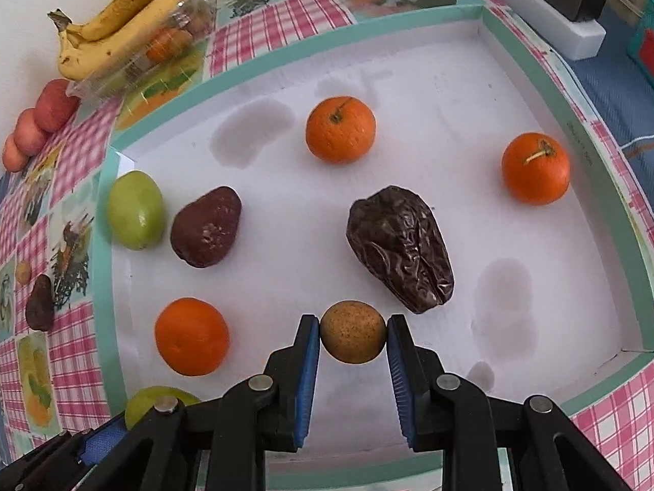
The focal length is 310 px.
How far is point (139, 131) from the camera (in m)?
0.182
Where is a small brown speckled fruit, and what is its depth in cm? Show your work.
Pixel: (352, 330)
Edges: (353, 300), (353, 364)
Span in pixels = 364 - 300 = 64 px
Real span ~ 2.5 cm
Depth = focal length * real span / span in pixels = 310 * 2.5 / 64 = 12.1 cm
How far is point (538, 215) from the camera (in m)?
0.140
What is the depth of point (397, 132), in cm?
16.5
